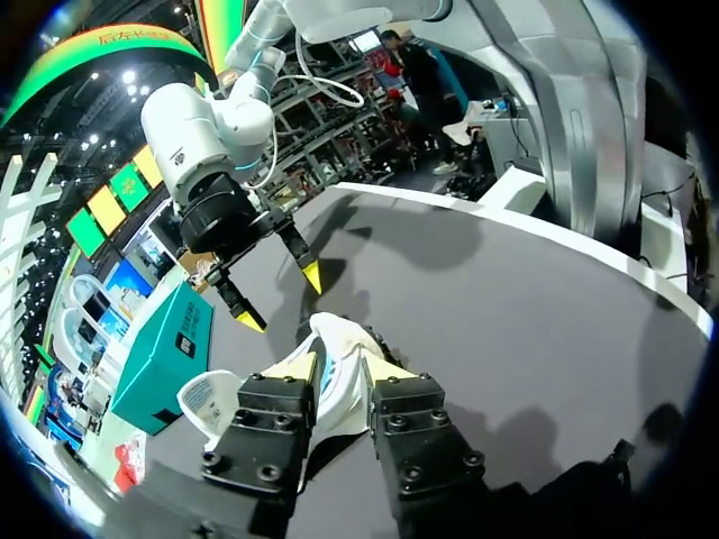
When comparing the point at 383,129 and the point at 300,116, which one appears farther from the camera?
the point at 383,129

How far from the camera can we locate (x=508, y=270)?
258 mm

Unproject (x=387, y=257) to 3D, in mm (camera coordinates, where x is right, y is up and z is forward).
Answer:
(61, 19, 408)

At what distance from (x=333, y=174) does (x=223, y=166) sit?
2430 mm

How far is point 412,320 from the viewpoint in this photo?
0.944ft

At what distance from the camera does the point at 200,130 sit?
20.9 cm

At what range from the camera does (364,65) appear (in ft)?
6.210

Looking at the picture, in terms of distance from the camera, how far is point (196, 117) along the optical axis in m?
0.206

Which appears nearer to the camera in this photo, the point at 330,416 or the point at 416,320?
the point at 330,416

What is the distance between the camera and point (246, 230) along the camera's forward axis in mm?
251

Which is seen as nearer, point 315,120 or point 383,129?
point 315,120

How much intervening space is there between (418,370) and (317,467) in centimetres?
16.2

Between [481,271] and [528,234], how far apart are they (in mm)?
102

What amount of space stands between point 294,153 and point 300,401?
7.973 ft

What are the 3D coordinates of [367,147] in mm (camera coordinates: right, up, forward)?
(188, 1377, 2458)

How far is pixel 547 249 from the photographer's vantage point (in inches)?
9.38

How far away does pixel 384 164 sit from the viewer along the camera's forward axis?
8.647 feet

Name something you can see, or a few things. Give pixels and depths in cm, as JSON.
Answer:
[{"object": "shoe", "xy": [337, 344], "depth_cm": 17.9}]
